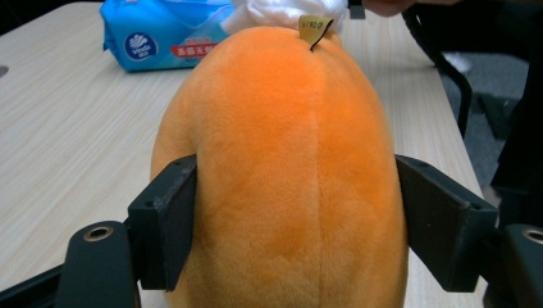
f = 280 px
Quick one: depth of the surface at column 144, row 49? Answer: Around 29 centimetres.
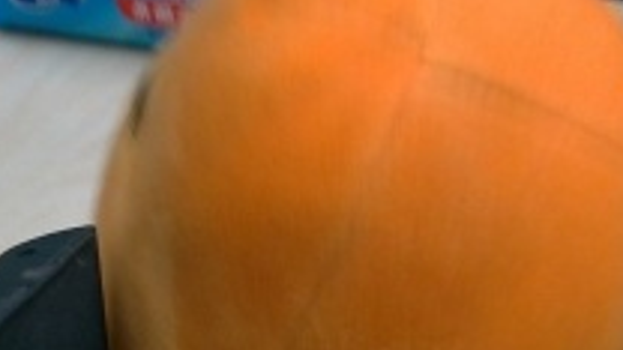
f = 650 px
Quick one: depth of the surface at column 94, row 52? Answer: Around 30 centimetres.
